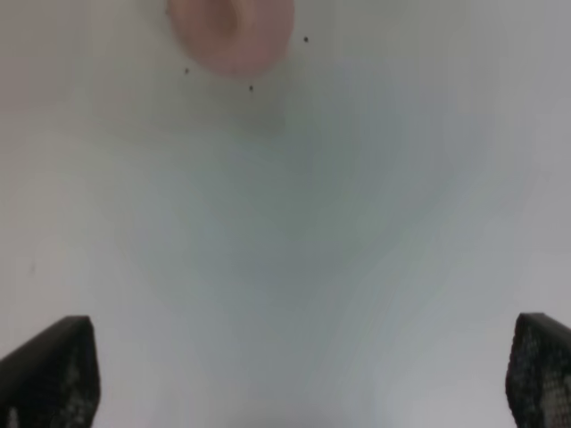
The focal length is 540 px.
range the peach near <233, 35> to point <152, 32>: 5.1 cm.
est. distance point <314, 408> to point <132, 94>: 19.8 cm.
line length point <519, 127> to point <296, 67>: 12.7 cm.
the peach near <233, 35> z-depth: 27.8 cm.
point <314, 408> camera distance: 29.8 cm.
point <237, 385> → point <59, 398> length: 19.7 cm.
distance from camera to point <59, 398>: 10.8 cm.
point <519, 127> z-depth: 30.1 cm.
